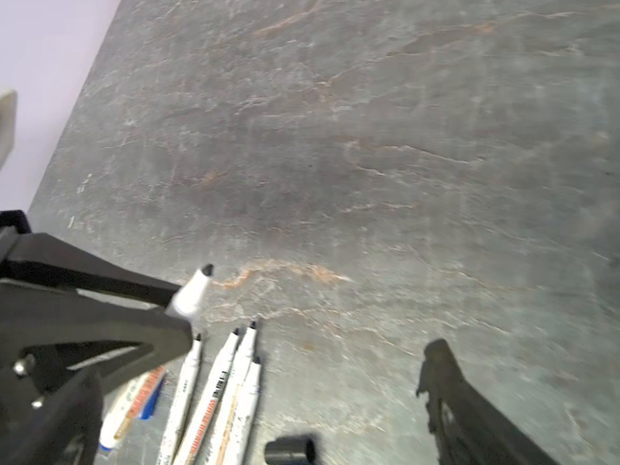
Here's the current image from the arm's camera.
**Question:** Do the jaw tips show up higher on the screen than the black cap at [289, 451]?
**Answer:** yes

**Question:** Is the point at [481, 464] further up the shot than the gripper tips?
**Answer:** no

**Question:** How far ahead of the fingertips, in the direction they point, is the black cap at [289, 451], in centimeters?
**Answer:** 7.1

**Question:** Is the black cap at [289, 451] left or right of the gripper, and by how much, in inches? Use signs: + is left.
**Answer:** -0.7

